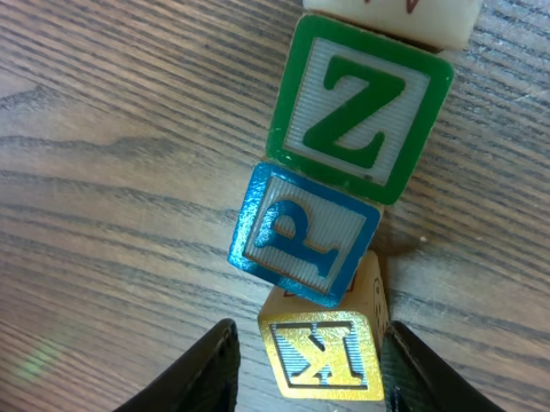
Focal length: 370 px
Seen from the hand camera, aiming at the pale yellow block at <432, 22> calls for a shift up.
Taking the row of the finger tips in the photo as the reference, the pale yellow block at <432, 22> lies above it.
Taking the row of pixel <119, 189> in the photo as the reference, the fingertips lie below it.
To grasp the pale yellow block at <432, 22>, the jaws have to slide right.
